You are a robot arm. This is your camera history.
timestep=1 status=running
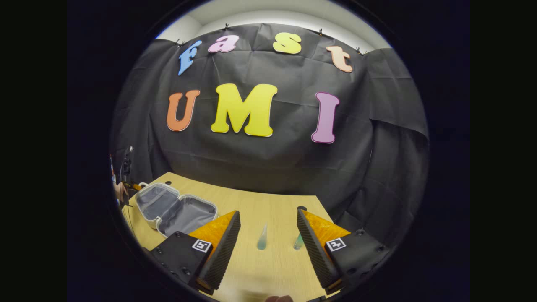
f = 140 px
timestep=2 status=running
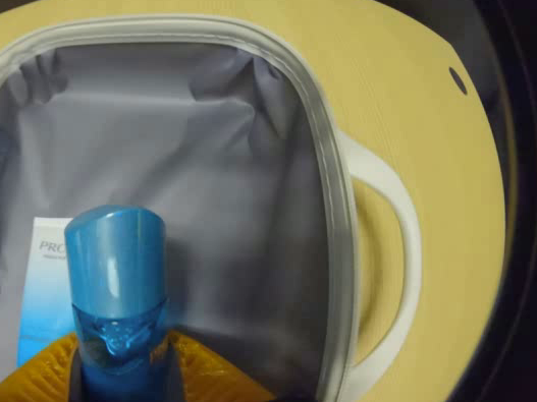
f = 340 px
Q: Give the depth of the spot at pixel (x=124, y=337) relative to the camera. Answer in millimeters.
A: 106 mm.
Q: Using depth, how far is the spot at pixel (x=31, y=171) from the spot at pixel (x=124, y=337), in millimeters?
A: 165 mm.
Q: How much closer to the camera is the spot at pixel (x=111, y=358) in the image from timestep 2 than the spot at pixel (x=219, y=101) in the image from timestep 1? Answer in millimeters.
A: 580 mm.
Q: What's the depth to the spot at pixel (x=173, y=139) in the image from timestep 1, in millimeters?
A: 758 mm.
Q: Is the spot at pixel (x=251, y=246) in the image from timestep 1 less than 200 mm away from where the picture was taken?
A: No.
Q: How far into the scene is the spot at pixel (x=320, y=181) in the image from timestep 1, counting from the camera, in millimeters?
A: 814 mm.
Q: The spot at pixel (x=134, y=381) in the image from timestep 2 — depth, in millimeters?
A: 103 mm.
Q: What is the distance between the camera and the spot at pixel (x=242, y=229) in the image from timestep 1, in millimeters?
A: 505 mm.
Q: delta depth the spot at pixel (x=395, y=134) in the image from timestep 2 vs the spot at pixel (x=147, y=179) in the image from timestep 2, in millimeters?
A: 82 mm.
